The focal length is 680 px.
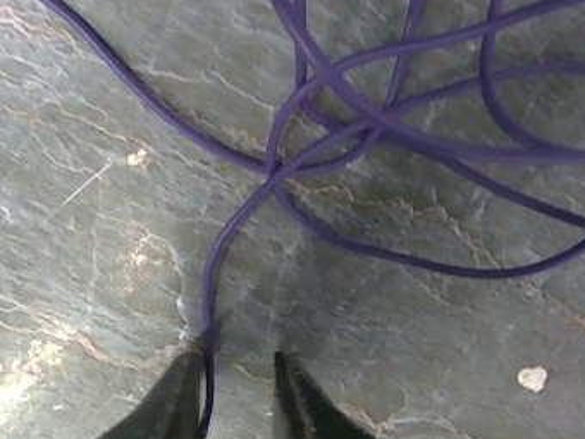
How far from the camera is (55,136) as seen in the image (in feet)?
0.415

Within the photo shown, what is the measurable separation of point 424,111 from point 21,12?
7.3cm

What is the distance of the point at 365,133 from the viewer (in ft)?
0.417

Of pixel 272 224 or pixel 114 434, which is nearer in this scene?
pixel 114 434

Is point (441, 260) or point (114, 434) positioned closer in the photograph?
point (114, 434)

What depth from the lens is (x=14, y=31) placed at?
11.9cm

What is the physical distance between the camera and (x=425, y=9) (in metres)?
0.119

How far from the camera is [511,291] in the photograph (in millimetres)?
142

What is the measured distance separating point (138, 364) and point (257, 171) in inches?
2.11

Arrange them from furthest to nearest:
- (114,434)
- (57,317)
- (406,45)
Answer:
(57,317) > (406,45) > (114,434)

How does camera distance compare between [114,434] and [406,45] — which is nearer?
[114,434]

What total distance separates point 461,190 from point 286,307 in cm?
4.3

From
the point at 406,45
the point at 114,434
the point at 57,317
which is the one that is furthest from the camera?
the point at 57,317

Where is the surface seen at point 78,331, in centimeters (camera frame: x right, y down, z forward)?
(-4.7, 2.5, 14.4)

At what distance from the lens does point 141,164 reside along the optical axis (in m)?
0.129

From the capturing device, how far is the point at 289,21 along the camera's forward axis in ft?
0.384

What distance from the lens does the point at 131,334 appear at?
0.145m

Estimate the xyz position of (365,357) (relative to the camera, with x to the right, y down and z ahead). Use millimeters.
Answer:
(16, 31, 148)

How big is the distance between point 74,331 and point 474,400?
0.092 m

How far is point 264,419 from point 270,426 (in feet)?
0.186

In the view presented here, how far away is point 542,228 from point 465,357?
0.033 meters

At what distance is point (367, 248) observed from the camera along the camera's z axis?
0.448ft

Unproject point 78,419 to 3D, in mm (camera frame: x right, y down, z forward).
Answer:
(-51, 48, 155)
